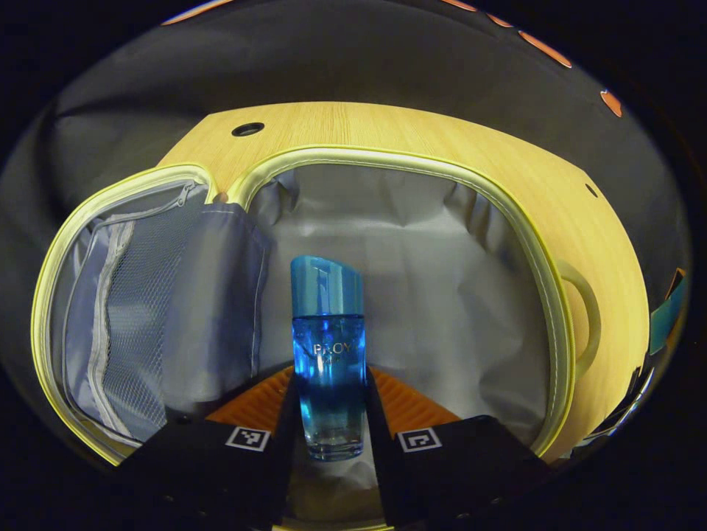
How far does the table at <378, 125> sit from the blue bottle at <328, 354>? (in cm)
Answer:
39.6 centimetres
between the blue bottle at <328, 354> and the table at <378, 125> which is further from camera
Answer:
the table
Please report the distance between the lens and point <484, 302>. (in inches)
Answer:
6.9 inches
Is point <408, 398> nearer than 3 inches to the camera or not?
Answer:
no
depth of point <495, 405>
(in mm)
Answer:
130 millimetres
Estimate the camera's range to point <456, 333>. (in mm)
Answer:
167 millimetres
